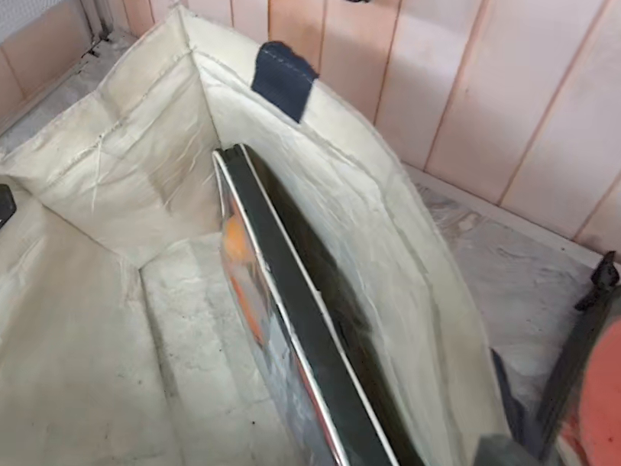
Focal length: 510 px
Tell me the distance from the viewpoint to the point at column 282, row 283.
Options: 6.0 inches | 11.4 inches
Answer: 11.4 inches
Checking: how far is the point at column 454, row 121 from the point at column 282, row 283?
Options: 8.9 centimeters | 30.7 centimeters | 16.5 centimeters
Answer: 30.7 centimeters
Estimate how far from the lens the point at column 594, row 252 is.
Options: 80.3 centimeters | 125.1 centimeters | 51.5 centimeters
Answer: 51.5 centimeters
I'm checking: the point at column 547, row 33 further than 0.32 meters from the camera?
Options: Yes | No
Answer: Yes
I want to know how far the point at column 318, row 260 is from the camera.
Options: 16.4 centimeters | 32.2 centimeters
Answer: 32.2 centimeters
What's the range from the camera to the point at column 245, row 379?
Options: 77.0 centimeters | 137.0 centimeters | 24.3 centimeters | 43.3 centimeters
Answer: 43.3 centimeters
